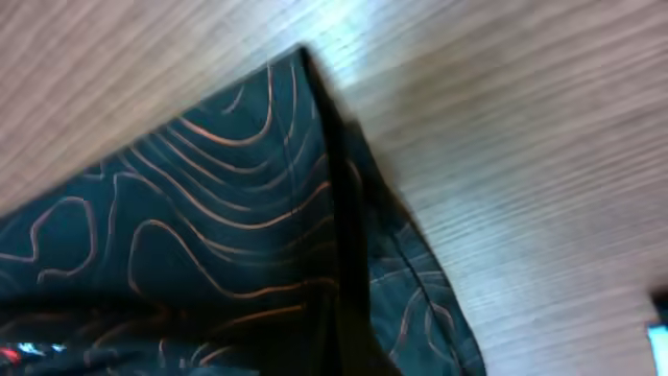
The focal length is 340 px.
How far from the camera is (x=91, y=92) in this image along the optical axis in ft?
0.583

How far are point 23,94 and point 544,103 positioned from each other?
266 mm

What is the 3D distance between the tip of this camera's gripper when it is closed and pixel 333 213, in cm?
8.9

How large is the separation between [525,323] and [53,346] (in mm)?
322

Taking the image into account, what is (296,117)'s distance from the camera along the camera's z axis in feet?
0.540

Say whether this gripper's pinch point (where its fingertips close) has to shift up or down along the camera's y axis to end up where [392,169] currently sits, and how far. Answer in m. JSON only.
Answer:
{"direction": "up", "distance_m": 0.043}

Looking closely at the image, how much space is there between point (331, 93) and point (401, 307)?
0.129 meters

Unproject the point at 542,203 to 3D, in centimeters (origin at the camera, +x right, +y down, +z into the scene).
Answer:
(10.6, 0.8, 16.9)

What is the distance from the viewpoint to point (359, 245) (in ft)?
0.613

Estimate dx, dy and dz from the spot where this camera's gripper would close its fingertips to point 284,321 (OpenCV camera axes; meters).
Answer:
(-0.029, 0.051, 0.120)

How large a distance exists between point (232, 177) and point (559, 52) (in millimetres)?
163

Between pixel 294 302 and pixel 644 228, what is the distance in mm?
190

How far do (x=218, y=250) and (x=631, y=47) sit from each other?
0.731 ft

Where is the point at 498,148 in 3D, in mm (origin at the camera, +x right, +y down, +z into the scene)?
(80, -18, 161)

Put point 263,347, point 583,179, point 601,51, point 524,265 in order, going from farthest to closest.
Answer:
point 263,347 > point 524,265 > point 583,179 > point 601,51

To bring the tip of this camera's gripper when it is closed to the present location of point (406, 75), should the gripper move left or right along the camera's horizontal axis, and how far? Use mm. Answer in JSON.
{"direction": "right", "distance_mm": 35}

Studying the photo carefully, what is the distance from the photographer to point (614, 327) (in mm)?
193

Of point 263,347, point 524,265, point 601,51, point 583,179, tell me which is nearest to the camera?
point 601,51

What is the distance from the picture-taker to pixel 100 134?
18.7cm

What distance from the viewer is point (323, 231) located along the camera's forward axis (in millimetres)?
187

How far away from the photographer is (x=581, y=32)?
0.452 feet

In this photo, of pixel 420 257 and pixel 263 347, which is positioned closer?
pixel 420 257

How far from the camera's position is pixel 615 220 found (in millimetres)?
167

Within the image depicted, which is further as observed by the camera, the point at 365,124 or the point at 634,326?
the point at 634,326

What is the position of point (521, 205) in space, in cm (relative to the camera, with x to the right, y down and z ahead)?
(9.7, 0.9, 17.1)

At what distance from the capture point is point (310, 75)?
159mm
